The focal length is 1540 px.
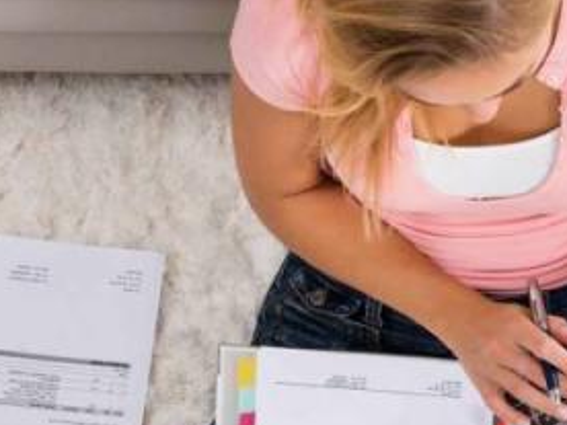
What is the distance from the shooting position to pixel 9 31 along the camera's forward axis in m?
1.56

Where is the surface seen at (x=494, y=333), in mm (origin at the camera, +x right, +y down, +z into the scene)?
(173, 100, 1261)

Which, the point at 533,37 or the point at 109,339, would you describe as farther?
the point at 109,339

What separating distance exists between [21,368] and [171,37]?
45 centimetres

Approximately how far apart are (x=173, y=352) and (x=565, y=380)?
66 centimetres

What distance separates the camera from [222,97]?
1783mm

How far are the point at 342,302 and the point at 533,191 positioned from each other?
298 mm

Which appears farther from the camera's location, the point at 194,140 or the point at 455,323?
the point at 194,140

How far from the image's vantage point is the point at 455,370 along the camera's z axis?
4.29 feet

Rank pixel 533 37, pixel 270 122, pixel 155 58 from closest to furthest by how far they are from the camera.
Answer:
pixel 533 37, pixel 270 122, pixel 155 58

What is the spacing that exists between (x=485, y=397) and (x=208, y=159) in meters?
0.62

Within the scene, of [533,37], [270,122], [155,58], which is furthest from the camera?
[155,58]

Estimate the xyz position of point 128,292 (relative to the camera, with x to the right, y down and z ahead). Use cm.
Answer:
(-17, 9, 178)

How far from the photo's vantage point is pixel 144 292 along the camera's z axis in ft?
5.82

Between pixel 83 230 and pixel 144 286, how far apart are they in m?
0.10

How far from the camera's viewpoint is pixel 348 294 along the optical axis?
1.47 metres

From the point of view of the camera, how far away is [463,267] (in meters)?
1.39

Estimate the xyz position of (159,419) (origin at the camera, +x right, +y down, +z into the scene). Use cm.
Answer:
(-14, 23, 176)

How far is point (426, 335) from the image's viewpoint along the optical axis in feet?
4.70

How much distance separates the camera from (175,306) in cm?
177

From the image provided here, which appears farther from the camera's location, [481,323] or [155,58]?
[155,58]

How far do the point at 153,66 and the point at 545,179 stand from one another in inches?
23.4

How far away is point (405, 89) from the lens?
1013mm
